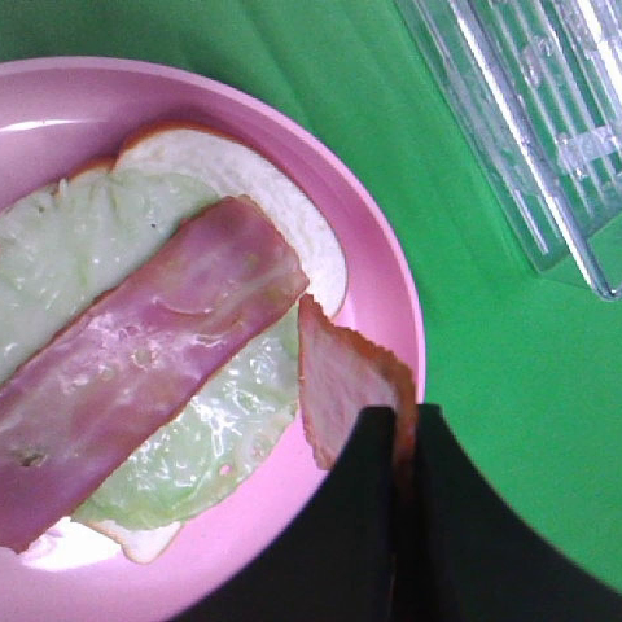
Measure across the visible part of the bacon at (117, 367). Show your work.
Physical size ≈ 4.2 cm
Endpoints: (74, 321), (166, 421)
Apparent size = √((166 − 74)² + (421 − 321)²) = 136 px
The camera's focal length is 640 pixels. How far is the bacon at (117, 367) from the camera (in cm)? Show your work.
Distance from the camera = focal length × physical size / apparent size = 640 × 4.2 / 136 = 19.8 cm
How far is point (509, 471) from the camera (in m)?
0.312
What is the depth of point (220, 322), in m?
0.213
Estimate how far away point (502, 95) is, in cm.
25.0
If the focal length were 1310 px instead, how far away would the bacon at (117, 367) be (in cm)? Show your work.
Distance from the camera = focal length × physical size / apparent size = 1310 × 4.2 / 136 = 40.5 cm
